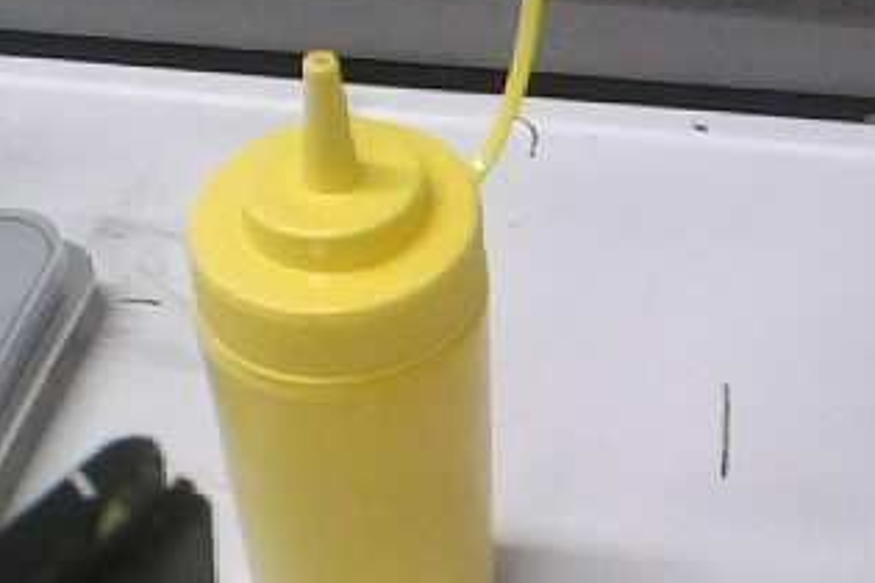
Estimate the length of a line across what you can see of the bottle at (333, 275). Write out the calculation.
True size ≈ 6.1 cm
Endpoints: (192, 260), (488, 292)
Size in pixels = √((488 − 192)² + (292 − 260)²) = 298 px
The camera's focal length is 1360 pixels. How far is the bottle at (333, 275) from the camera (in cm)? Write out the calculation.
Distance = focal length × true size ÷ size in pixels = 1360 × 6.1 ÷ 298 = 27.8 cm
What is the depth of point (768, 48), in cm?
55.2
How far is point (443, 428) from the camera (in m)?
0.294
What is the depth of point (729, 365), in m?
0.463
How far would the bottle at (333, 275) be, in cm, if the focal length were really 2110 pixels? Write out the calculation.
Distance = focal length × true size ÷ size in pixels = 2110 × 6.1 ÷ 298 = 43.2 cm
